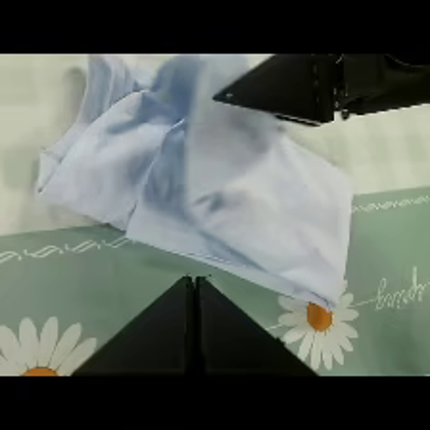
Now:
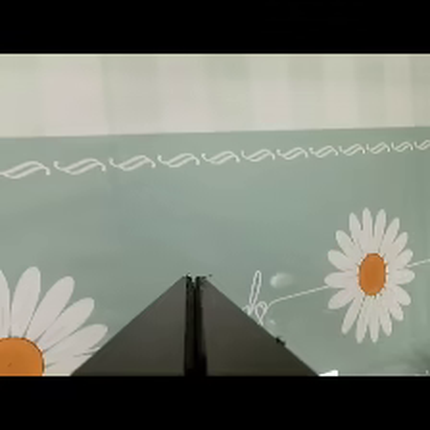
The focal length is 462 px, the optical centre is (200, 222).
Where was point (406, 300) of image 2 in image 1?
[353, 334]
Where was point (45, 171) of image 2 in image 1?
[58, 251]
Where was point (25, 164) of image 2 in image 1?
[46, 247]
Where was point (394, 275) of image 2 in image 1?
[339, 314]
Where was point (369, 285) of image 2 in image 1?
[317, 322]
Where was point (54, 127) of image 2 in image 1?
[64, 222]
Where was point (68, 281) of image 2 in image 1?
[77, 326]
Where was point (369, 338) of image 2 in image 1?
[324, 367]
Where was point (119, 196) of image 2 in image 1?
[111, 265]
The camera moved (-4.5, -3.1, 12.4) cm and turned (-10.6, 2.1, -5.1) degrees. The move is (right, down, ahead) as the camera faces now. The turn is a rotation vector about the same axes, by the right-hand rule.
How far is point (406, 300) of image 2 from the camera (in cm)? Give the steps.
Same point in image 1: (353, 334)
Lens distortion: small
Without the rotation = (353, 334) rotated by (10.6, -2.1, 5.1) degrees = (324, 258)
Disparity in x = 324 - 406 = -82 px
Pixels from centre = 324 - 200 = 124 px
Depth = (focal length × move right - pixels from centre × move ahead) / disparity = (462 × (-4.5) - 124 × 12.4) / (-82) = (-2079 - 1537.6) / (-82) = -3616.6 / (-82) = 44.1 cm
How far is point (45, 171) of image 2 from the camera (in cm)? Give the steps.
Same point in image 1: (58, 251)
Lens distortion: small
Without the rotation = (58, 251) rotated by (10.6, -2.1, 5.1) degrees = (40, 151)
Disparity in y = 151 - 171 = -20 px
Pixels from centre = 151 - 222 = -71 px
Depth = (focal length × move down - pixels from centre × move ahead) / disparity = (462 × (-3.1) - (-71) × 12.4) / (-20) = (-1432.2 - (-880.4)) / (-20) = -551.8 / (-20) = 27.6 cm
